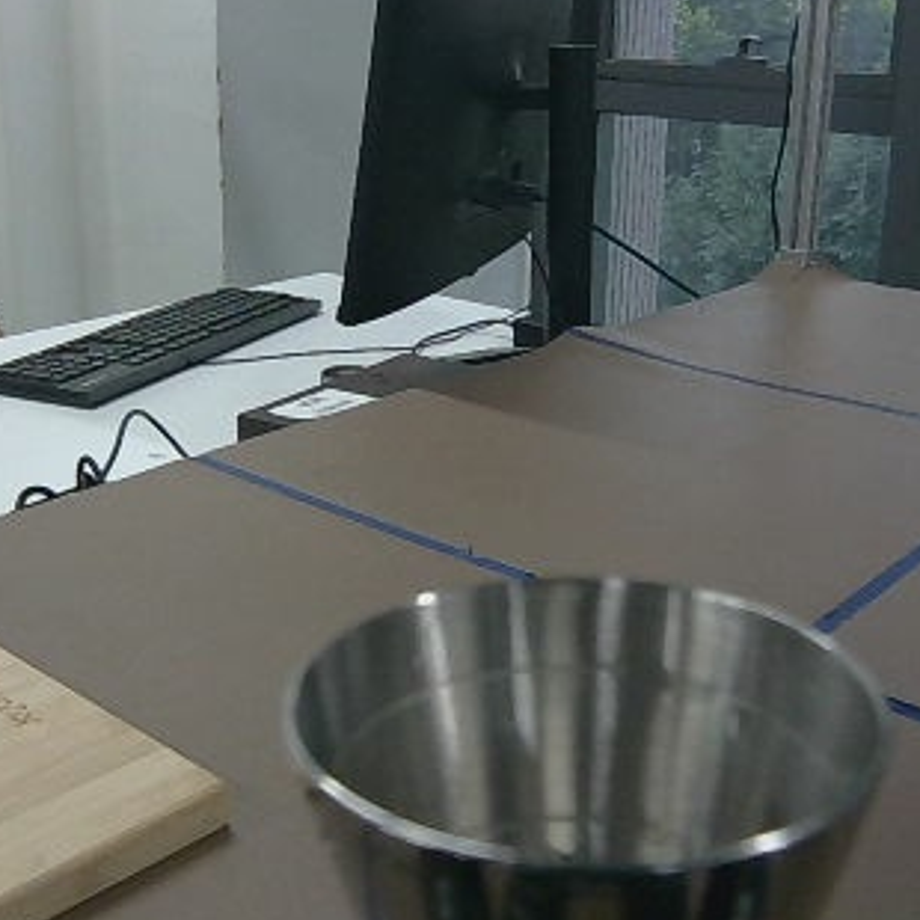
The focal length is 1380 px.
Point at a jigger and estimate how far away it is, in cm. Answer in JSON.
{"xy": [589, 799], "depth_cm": 13.7}
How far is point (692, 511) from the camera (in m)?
0.784
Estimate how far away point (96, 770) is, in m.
0.488
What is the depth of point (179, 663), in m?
0.600
